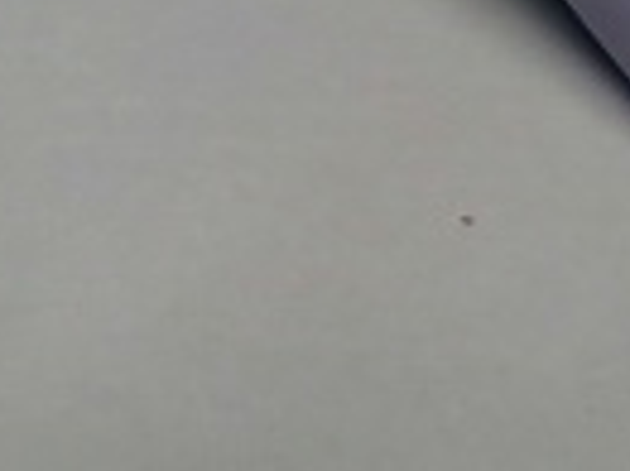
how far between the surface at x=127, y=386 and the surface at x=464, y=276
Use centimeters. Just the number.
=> 5.7
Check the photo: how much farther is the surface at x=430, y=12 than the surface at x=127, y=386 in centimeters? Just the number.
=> 7.6
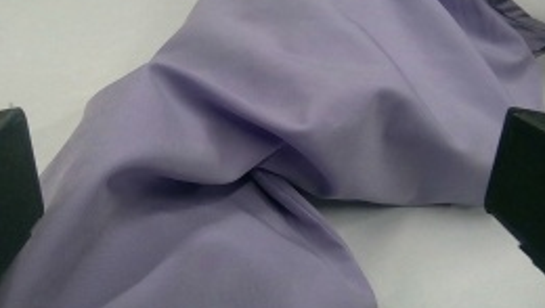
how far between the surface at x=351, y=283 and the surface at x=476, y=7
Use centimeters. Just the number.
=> 17.1
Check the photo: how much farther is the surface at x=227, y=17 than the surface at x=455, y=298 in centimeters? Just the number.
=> 2.4
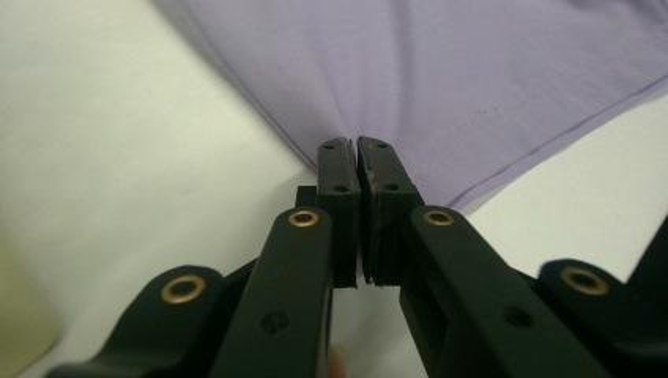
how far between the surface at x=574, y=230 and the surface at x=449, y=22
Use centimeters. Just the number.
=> 10.0
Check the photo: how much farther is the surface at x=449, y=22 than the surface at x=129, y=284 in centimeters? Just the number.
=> 5.9
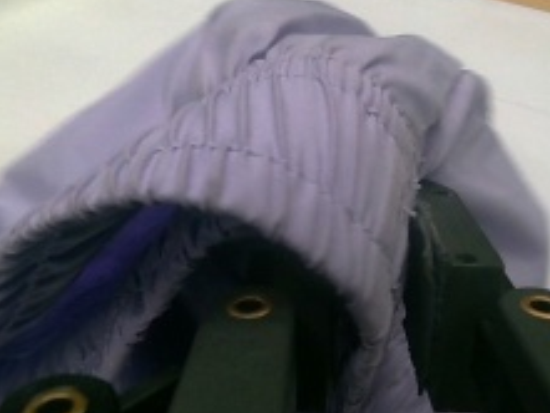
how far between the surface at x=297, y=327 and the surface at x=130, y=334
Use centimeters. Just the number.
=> 3.6
